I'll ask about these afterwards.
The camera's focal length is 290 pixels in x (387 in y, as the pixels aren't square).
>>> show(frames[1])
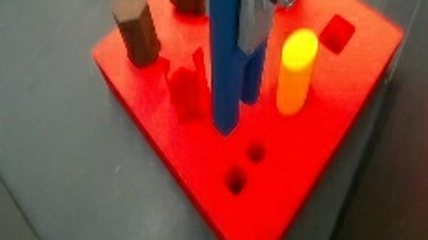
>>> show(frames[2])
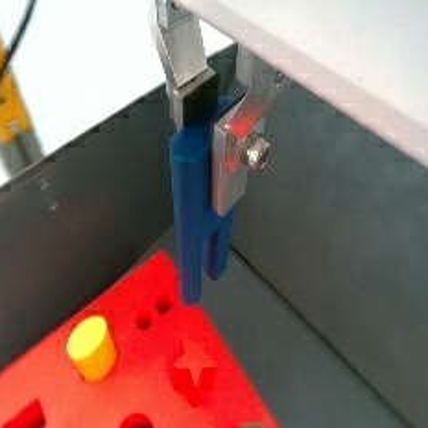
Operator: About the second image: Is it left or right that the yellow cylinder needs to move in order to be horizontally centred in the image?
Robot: right
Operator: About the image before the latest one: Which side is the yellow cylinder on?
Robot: right
